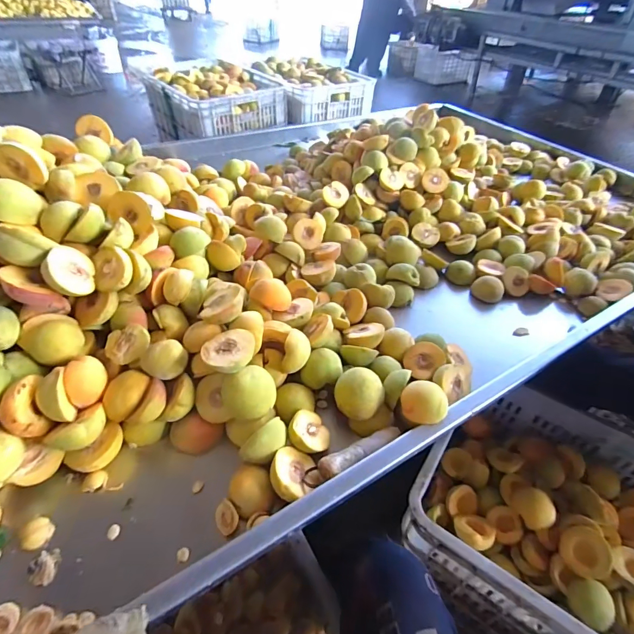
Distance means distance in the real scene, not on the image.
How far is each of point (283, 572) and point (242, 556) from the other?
0.310m

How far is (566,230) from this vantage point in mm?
855

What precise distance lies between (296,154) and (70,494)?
101.0cm

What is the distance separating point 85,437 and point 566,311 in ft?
2.663

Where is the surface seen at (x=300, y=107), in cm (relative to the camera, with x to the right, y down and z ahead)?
(-5.6, -73.6, 129.5)

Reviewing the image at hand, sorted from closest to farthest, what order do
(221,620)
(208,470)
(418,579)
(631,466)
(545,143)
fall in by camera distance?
(418,579) → (208,470) → (221,620) → (631,466) → (545,143)

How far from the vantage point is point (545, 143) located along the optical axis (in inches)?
49.44

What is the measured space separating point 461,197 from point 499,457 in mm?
593

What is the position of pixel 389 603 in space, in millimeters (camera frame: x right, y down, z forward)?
(65, 254, 352)

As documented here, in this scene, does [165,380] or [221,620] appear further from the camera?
[221,620]

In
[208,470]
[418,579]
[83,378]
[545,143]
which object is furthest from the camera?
[545,143]

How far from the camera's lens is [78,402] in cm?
46.5

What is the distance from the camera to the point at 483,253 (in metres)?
0.795

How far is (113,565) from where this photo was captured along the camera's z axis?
0.413 meters

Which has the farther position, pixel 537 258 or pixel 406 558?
pixel 537 258

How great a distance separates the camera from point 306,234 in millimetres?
739

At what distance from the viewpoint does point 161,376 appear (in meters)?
0.492

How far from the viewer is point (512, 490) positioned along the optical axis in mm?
696

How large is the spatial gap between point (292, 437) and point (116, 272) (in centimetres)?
30.6

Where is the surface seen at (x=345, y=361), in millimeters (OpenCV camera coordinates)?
(43, 65, 579)

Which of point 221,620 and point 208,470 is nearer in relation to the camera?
point 208,470

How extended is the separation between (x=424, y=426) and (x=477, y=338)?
0.342 meters

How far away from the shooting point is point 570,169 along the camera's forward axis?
1.051 metres
